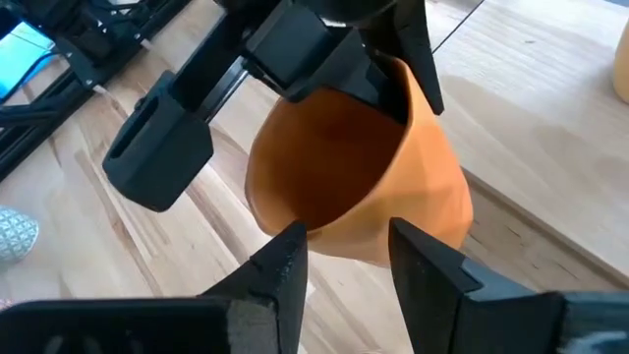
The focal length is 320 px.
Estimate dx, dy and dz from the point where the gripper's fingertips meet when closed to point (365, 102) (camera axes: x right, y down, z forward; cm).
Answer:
(0.7, -4.8, 1.8)

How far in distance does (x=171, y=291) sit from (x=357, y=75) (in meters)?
0.337

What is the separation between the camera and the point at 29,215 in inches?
18.33

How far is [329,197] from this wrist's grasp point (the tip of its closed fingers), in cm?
7.1

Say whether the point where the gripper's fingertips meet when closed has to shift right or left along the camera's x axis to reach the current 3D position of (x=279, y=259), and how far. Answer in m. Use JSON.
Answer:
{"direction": "left", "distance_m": 0.020}

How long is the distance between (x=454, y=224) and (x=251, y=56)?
0.124 meters

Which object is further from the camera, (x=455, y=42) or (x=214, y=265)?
(x=214, y=265)

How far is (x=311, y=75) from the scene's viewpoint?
10.1 centimetres

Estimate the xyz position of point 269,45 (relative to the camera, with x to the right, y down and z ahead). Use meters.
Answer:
(-0.015, -0.039, 0.095)

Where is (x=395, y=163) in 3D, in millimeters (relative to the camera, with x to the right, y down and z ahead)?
(25, -5, 105)

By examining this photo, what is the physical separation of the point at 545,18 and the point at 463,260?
0.316 metres

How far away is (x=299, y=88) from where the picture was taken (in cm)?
10.2

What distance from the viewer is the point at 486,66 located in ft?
0.936

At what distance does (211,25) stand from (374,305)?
0.472m

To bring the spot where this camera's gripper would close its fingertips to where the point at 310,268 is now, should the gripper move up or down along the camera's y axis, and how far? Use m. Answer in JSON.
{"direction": "down", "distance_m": 0.072}

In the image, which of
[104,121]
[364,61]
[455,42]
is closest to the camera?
[364,61]

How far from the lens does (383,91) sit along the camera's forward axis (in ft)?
0.416

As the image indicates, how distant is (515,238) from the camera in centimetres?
26.9

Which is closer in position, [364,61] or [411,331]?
[411,331]

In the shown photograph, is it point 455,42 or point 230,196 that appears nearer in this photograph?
point 455,42

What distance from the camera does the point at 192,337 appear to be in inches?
1.42

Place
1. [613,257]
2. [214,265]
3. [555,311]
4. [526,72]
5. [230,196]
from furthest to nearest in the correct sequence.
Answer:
1. [230,196]
2. [214,265]
3. [526,72]
4. [613,257]
5. [555,311]

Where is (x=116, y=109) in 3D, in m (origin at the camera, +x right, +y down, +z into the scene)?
(-0.321, -0.107, 0.497)

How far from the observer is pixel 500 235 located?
10.78 inches

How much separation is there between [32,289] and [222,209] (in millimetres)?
287

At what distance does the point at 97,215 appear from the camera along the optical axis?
42.5cm

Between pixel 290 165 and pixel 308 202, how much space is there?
0.069 ft
